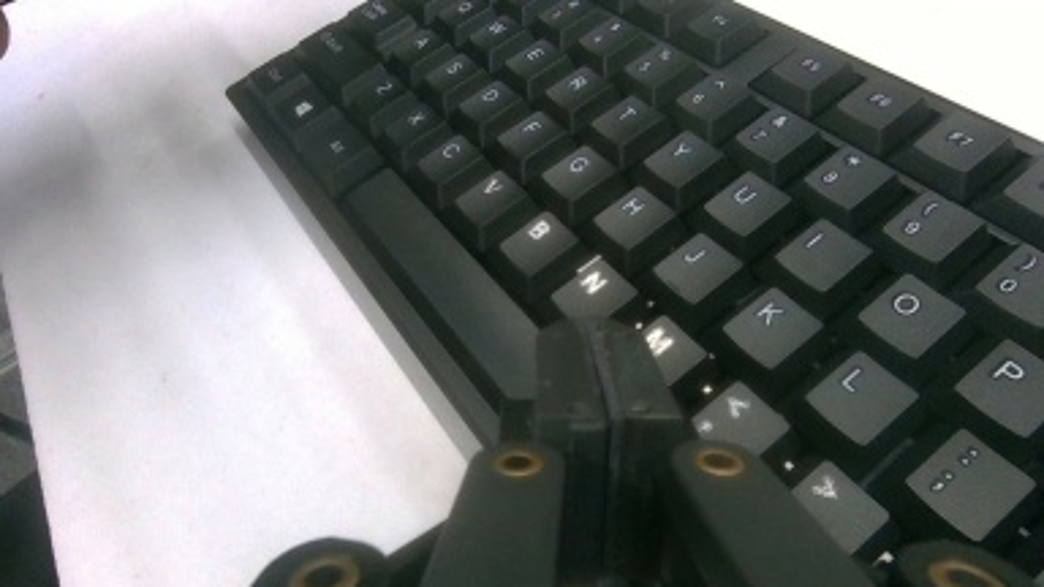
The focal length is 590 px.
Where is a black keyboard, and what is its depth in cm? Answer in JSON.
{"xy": [634, 161], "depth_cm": 14.0}
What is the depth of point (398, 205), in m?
0.146
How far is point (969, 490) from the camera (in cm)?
8.9
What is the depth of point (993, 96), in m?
0.156
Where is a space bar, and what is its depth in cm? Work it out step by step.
Pixel: (482, 327)
Edges: (419, 311), (479, 264)
Size in the image = √((479 − 419)² + (311 − 264)²) = 76 px
Real size ≈ 1.7 cm
Depth = focal length × real size ÷ size in the image = 590 × 1.7 ÷ 76 = 13.2 cm
